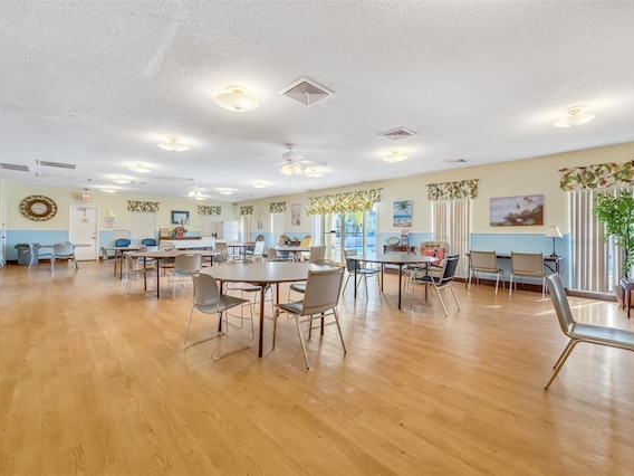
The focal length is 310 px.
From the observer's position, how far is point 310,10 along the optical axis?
6.46 feet

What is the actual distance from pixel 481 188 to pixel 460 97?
387 cm

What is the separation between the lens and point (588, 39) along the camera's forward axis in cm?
226

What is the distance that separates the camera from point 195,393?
215cm

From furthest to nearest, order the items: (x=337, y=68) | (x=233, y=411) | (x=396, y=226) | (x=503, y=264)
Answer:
(x=396, y=226)
(x=503, y=264)
(x=337, y=68)
(x=233, y=411)

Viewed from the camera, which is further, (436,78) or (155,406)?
(436,78)

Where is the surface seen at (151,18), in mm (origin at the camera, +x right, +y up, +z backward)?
(-1104, 1463, -2065)

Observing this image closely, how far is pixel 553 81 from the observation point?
2.84 m

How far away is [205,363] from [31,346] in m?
1.81

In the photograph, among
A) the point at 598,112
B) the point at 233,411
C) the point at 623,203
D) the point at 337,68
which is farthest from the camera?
the point at 623,203

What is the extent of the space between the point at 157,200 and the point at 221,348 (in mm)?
10912

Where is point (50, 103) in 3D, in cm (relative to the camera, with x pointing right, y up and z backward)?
(-295, 149, -344)

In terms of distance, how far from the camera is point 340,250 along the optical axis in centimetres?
980

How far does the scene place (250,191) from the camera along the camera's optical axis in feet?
35.4

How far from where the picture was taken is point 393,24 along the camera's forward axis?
6.85 ft

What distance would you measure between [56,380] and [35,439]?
0.77m

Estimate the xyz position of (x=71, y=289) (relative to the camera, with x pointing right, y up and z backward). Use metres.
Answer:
(-4.48, -0.95, -5.67)

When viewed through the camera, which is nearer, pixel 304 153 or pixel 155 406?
pixel 155 406

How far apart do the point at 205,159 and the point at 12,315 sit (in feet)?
12.2

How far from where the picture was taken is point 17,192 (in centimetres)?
961

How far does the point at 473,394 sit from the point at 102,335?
11.7 feet

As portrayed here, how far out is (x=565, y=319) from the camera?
2.18m

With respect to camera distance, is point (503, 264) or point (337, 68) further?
point (503, 264)
